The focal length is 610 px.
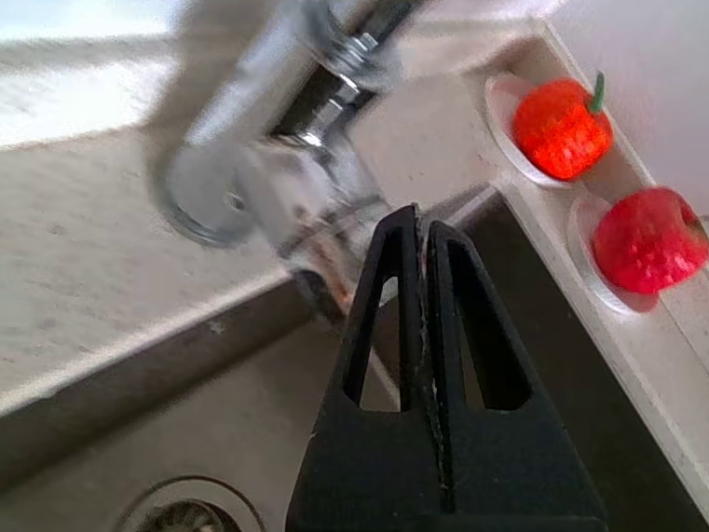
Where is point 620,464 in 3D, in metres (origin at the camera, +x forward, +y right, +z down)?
(0.477, 0.209, 0.156)

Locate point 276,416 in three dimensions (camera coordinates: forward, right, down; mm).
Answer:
(506, -65, 124)

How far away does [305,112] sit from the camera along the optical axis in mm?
224

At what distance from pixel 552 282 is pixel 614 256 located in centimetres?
5.0

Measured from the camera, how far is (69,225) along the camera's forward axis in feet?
0.760

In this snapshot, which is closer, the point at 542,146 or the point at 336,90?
the point at 336,90

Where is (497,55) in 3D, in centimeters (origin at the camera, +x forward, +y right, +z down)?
(51.0, 12.1, -17.9)

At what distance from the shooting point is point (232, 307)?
276 millimetres

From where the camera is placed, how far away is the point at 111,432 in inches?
16.29

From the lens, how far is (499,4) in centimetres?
44.4

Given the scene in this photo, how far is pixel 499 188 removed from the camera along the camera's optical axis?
0.470 m

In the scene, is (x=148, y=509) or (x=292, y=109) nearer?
(x=292, y=109)

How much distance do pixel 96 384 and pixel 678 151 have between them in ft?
1.539

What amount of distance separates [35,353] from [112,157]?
0.301 ft

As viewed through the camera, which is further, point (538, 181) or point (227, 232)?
point (538, 181)

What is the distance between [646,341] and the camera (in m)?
0.482

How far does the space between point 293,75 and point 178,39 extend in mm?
64

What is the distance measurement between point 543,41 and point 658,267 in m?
0.224

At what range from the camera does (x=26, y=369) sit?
20.0cm

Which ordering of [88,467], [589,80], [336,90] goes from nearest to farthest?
[336,90] → [88,467] → [589,80]

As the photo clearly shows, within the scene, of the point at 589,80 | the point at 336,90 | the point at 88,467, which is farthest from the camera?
the point at 589,80

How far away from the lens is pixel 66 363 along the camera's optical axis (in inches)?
8.21

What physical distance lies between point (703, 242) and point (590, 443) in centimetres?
18.0
